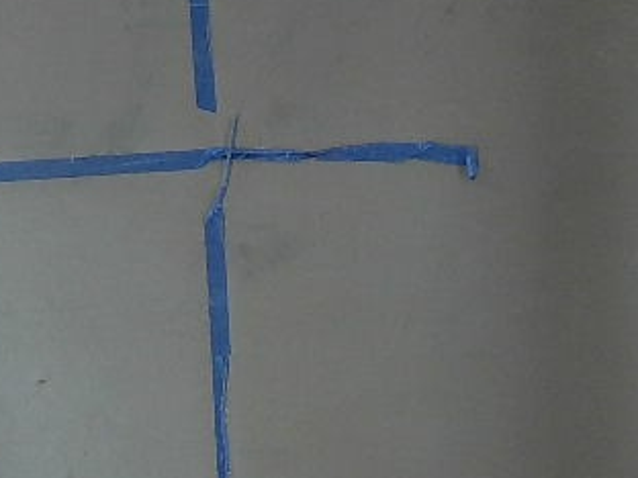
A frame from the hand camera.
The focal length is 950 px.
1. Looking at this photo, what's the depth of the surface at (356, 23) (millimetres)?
Its depth is about 483 millimetres.
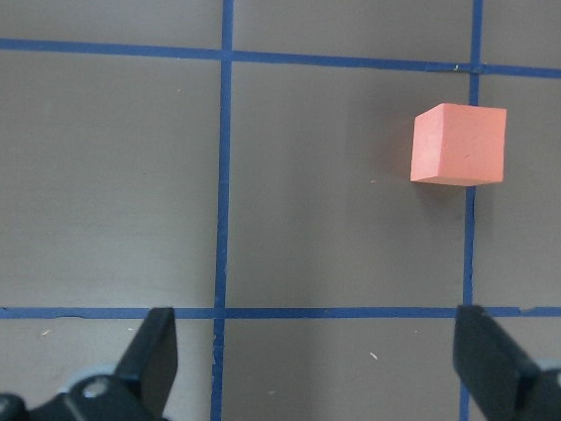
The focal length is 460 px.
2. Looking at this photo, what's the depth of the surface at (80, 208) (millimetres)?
Its depth is about 418 millimetres.
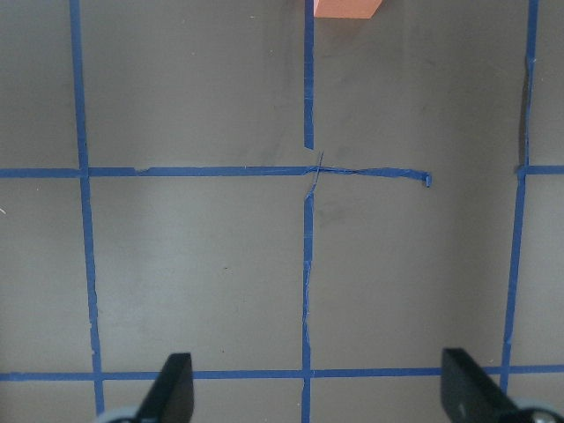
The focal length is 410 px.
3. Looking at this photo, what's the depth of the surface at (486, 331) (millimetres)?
Its depth is about 486 millimetres.
